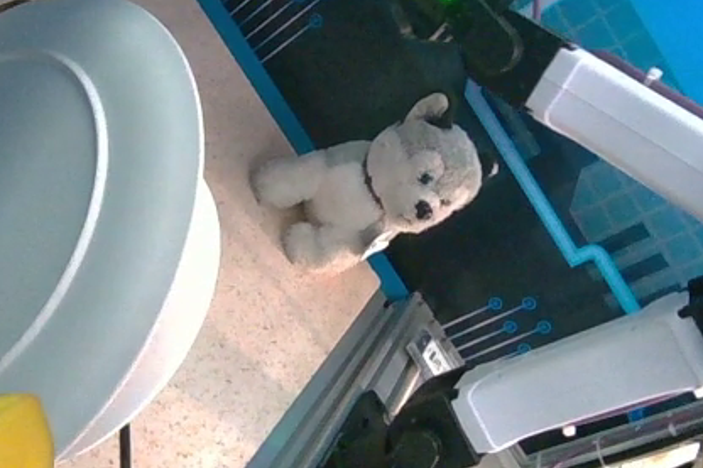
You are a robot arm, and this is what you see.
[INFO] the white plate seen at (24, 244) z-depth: 10 inches
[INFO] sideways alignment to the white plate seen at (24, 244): 6 inches to the left
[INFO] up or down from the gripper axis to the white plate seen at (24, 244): down
